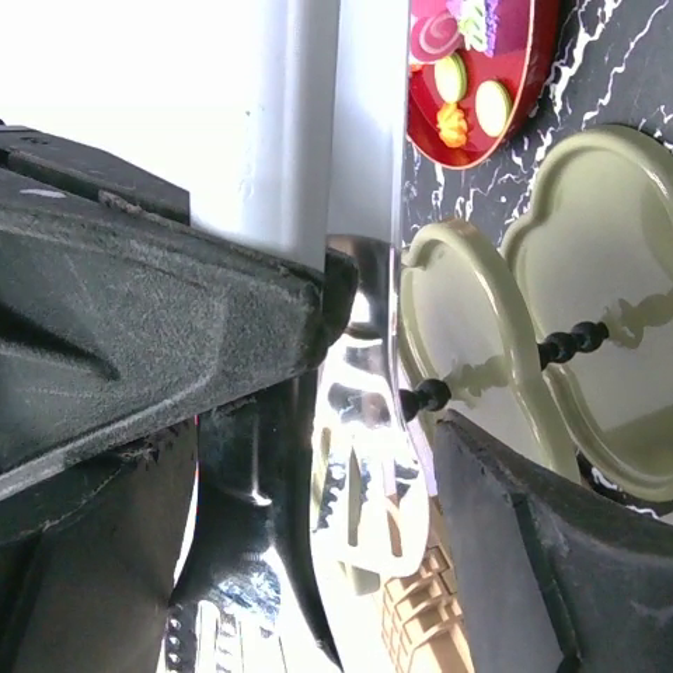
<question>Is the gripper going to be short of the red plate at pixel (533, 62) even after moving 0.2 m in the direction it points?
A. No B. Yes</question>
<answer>B</answer>
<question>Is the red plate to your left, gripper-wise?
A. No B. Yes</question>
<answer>A</answer>
